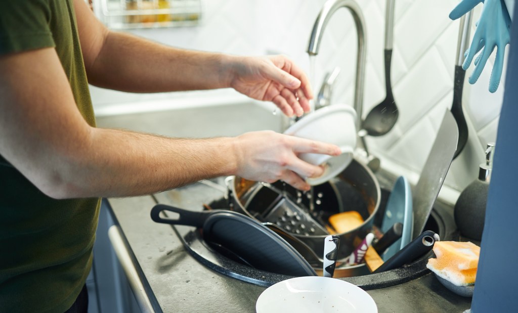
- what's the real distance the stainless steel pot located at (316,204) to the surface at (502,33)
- 549 millimeters
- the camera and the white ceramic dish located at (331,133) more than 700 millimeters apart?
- Yes
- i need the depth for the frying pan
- 1168 millimeters
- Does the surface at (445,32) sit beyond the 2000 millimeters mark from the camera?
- No
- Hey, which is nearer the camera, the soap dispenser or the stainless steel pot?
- The soap dispenser
